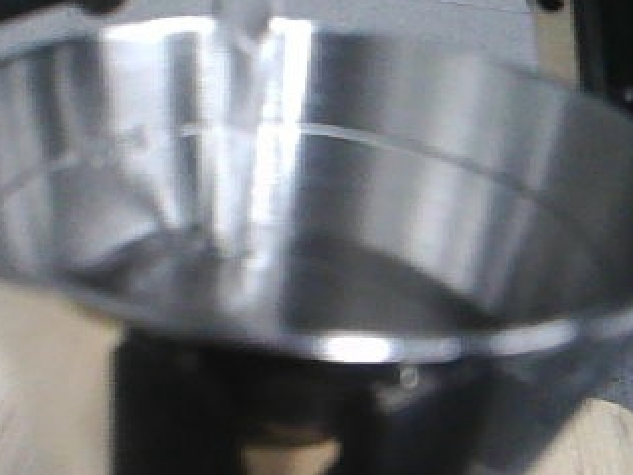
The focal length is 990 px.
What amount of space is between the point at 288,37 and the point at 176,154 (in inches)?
0.84

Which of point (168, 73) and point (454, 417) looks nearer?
point (454, 417)

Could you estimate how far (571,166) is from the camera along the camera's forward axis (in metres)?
0.123

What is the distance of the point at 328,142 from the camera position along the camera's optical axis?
0.139 metres

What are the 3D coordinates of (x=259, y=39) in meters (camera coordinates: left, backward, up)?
(0.006, -0.110, 0.022)

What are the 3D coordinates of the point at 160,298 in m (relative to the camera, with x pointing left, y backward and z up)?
(0.020, -0.129, -0.008)

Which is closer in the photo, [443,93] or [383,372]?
[383,372]

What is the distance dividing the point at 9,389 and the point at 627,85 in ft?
0.675

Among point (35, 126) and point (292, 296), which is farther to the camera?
point (292, 296)

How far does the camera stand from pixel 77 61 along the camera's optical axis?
0.394ft

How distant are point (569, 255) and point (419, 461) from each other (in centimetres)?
6.2

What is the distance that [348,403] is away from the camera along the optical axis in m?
0.062

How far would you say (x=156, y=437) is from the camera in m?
0.064

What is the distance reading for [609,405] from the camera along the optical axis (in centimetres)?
31.1

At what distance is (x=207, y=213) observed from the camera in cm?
13.3

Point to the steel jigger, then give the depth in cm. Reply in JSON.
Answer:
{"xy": [306, 217], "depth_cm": 14.0}

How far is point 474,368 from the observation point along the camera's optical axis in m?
0.065
